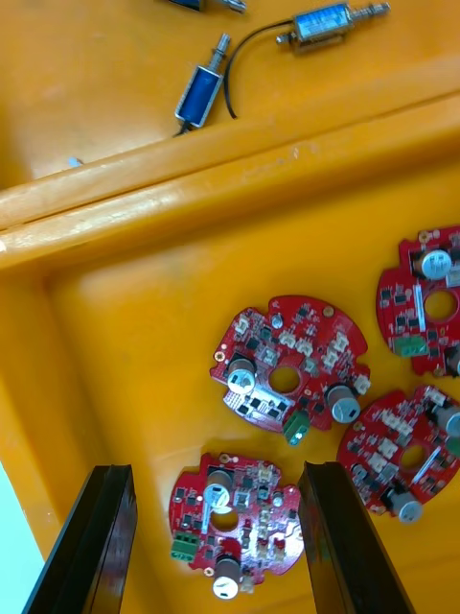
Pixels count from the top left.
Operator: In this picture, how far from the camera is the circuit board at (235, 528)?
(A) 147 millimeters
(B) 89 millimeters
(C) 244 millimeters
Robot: (C)
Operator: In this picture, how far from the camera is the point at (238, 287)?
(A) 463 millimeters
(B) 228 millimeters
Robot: (B)
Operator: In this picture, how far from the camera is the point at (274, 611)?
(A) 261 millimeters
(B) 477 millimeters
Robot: (A)
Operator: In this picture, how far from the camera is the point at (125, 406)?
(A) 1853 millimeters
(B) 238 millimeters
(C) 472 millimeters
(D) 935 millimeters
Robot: (B)
